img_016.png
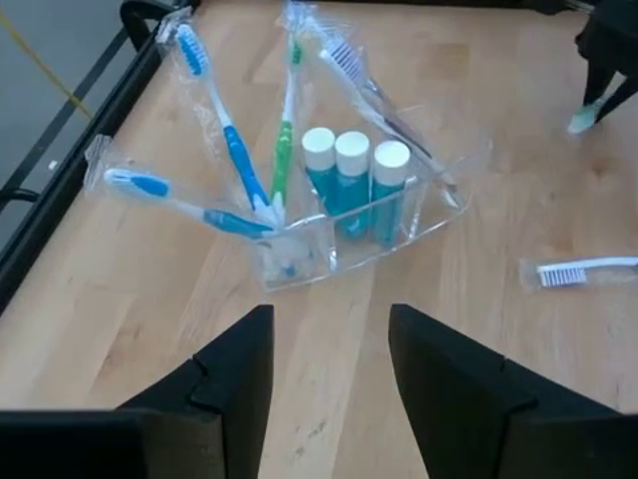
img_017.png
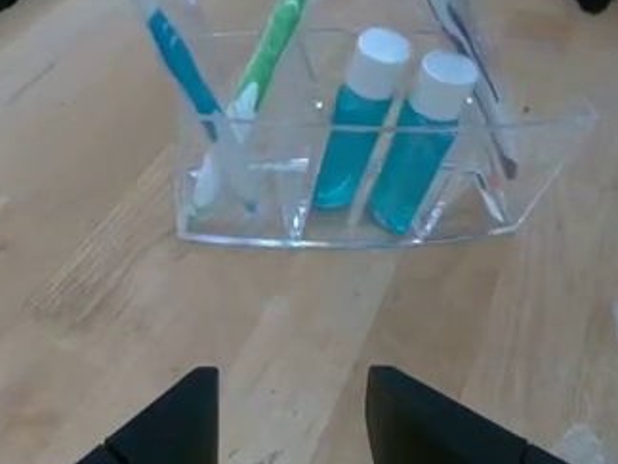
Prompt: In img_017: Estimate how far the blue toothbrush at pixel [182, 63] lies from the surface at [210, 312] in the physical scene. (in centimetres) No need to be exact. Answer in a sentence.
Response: The surface at [210, 312] and the blue toothbrush at pixel [182, 63] are 11 centimeters apart.

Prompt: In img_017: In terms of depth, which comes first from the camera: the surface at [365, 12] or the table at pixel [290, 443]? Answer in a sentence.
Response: Of the surface at [365, 12] and the table at pixel [290, 443], the lower depth value goes to the table at pixel [290, 443].

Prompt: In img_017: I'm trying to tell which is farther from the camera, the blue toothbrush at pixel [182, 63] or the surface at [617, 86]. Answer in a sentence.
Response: Of the blue toothbrush at pixel [182, 63] and the surface at [617, 86], the one farther from the camera is the surface at [617, 86].

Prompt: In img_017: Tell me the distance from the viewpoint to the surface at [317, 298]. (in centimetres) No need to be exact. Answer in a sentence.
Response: The estimated depth of the surface at [317, 298] from the camera is 30 centimeters.

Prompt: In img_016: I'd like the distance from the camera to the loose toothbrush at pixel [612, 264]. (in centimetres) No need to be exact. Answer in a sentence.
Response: Seen from the camera, the loose toothbrush at pixel [612, 264] lies at a depth of 33 centimeters.

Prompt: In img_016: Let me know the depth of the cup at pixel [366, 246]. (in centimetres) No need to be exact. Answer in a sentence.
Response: The cup at pixel [366, 246] has a depth from the camera of 35 centimeters.

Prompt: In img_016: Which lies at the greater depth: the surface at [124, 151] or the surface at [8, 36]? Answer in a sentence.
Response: Comparing how far the surface at [124, 151] and the surface at [8, 36] are from the camera, the farther is the surface at [8, 36].

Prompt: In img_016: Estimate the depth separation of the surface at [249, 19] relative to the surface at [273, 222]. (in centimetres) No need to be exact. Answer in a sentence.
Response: The depth of the surface at [249, 19] exceeds that of the surface at [273, 222] by 24 centimeters.

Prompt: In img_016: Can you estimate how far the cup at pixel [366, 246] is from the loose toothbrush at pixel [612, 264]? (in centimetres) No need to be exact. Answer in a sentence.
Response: The real-world distance between the loose toothbrush at pixel [612, 264] and the cup at pixel [366, 246] is approximately 18 centimeters.

